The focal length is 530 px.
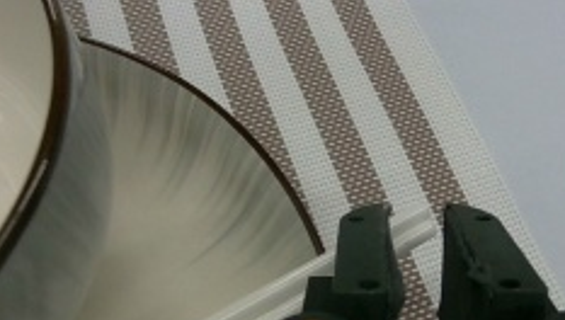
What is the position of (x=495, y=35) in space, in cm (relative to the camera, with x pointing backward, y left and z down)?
(-18.3, -7.6, -4.5)

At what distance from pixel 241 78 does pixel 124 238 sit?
0.062 metres

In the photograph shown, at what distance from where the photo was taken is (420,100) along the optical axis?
170 mm

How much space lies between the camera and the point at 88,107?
0.301ft

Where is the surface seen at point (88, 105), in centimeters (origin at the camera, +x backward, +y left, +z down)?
(-9.2, 3.1, -0.8)

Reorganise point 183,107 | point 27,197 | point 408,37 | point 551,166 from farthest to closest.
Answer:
1. point 408,37
2. point 551,166
3. point 183,107
4. point 27,197

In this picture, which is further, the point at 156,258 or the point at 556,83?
the point at 556,83

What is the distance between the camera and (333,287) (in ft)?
0.244

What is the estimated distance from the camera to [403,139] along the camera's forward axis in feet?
0.536

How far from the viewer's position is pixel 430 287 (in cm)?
14.0

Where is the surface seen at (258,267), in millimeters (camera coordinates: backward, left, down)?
(-127, 5, 26)

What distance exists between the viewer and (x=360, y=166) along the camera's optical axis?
15.9 centimetres

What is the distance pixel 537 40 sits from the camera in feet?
0.595

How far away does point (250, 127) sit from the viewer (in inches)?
6.56

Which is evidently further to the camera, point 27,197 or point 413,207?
point 413,207

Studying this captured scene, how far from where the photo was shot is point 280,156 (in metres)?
0.161

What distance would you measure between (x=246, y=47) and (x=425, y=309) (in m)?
0.102

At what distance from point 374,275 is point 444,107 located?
10.6 cm

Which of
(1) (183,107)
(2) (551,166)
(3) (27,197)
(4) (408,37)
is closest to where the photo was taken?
(3) (27,197)

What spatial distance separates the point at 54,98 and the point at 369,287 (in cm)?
5.4

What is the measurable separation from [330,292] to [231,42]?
0.394 feet

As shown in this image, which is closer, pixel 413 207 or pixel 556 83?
pixel 413 207
